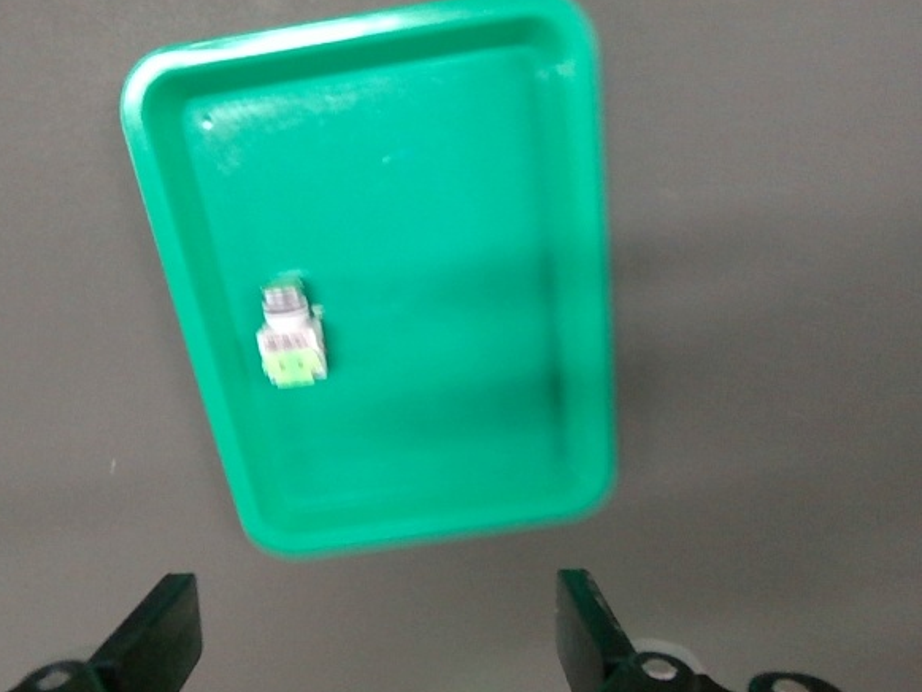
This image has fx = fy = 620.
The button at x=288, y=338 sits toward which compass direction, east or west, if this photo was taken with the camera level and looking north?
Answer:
west
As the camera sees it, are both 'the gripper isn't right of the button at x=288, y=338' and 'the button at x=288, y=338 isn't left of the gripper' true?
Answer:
no
